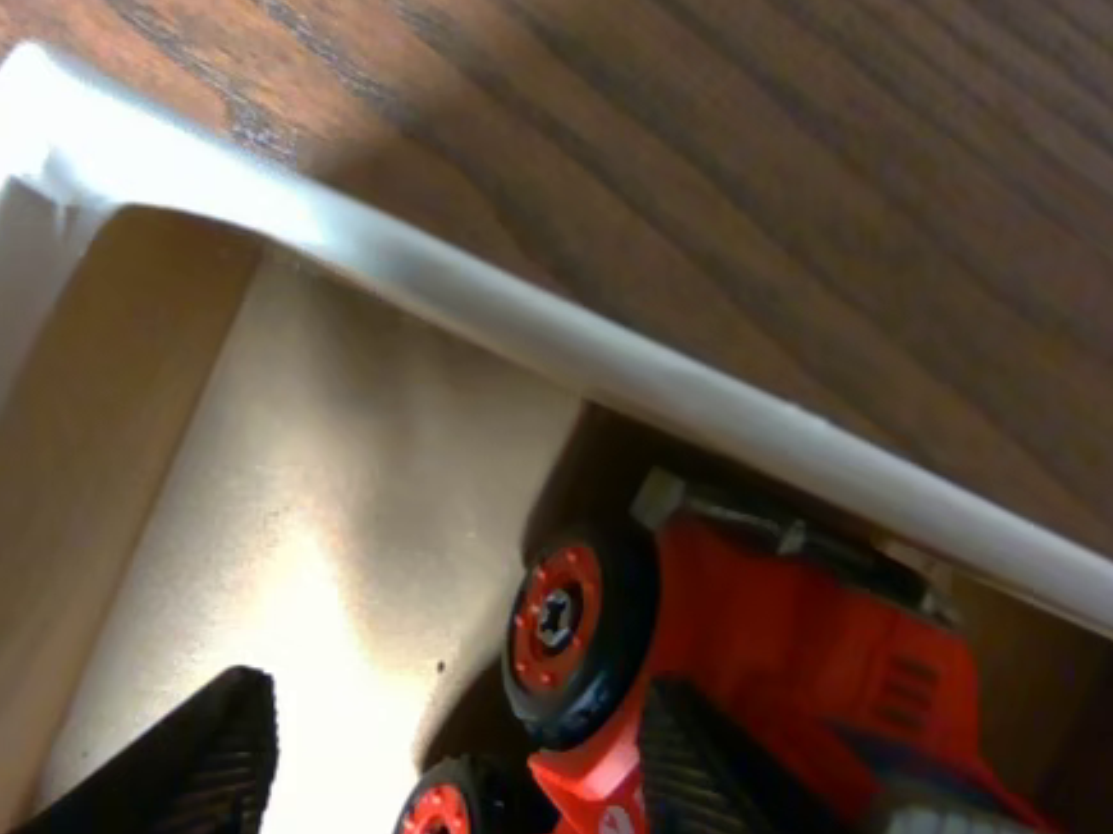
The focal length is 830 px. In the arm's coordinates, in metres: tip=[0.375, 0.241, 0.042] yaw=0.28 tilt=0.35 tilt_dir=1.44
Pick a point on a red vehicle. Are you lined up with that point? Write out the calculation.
Red vehicle: pixel (748, 605)
Going straight down, the gripper lands at: (411, 600)
Offset right in the picture: about 0.037 m
Offset up in the picture: about 0.013 m
Picture right, in the arm's axes = (cos(yaw), sin(yaw)) = (cos(0.28), sin(0.28)) = (0.961, 0.276)
Picture up, in the arm's axes = (-sin(yaw), cos(yaw)) = (-0.276, 0.961)
Move = offset right * picture right + offset up * picture up = 0.037 * (0.961, 0.276) + 0.013 * (-0.276, 0.961) = (0.032, 0.023) m
New position = tip + move = (0.375, 0.241) + (0.032, 0.023) = (0.407, 0.264) m
Distance to move = sqrt(0.032^2 + 0.023^2) = 0.039 m
Lined up (within 0.02 m)? 0.039 >= 0.02, so no
